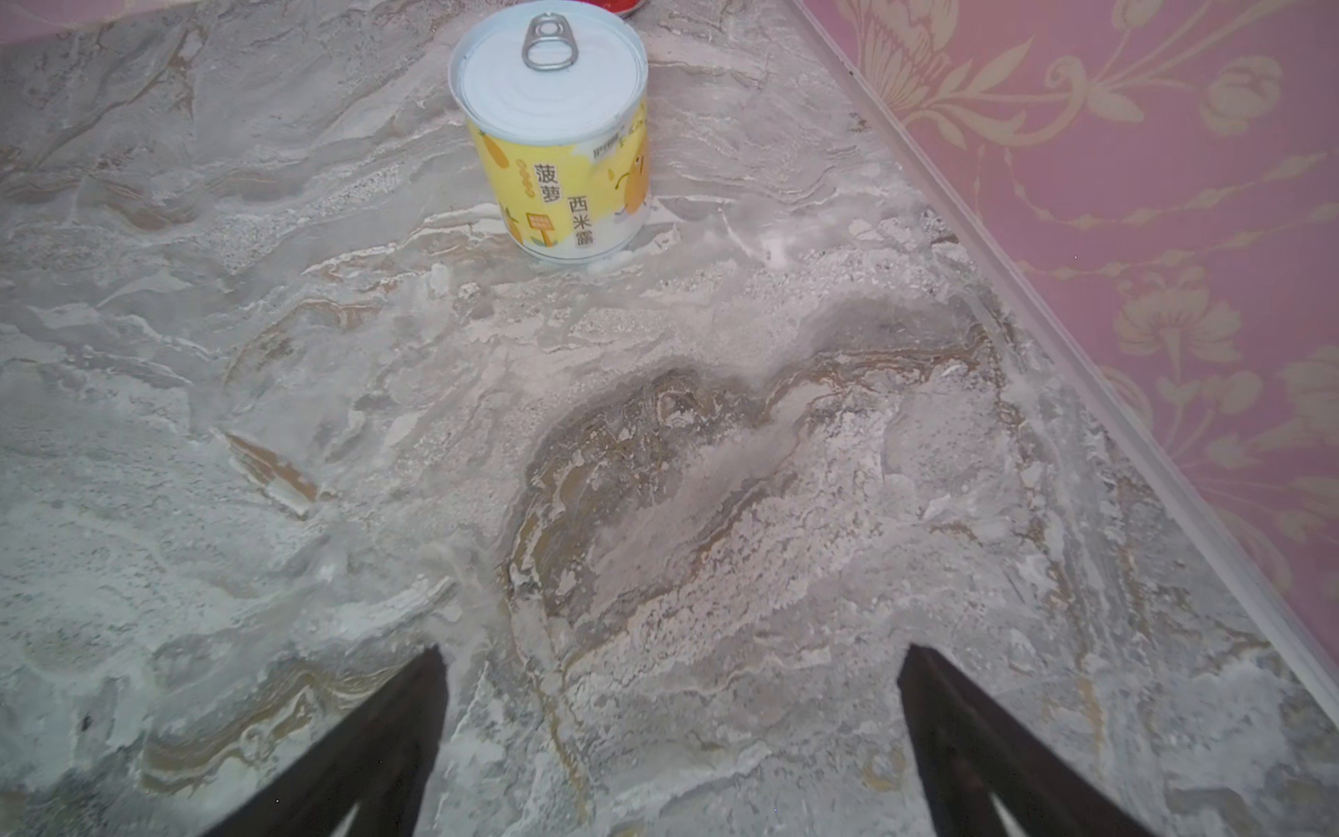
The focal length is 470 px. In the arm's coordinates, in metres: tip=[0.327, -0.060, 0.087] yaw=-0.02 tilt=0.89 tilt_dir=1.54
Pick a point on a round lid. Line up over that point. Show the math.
Round lid: at (551, 62)
Where the gripper would land: (669, 663)
Error right in the picture ≈ -0.048 m
Error up in the picture ≈ 0.196 m
Picture right, in the arm's axes = (cos(yaw), sin(yaw)) = (cos(-0.02), sin(-0.02)) = (1.000, -0.020)
Picture up, in the arm's axes = (-sin(yaw), cos(yaw)) = (0.020, 1.000)
Move = error right × picture right + error up × picture up = -0.048 × (1.000, -0.020) + 0.196 × (0.020, 1.000) = (-0.044, 0.197) m
Goal = tip + move = (0.327, -0.060) + (-0.044, 0.197) = (0.283, 0.137) m
Distance to move = √((-0.044)² + 0.197²) = 0.202 m
Lined up to begin with (within 0.02 m)? 0.202 ≥ 0.02, so no
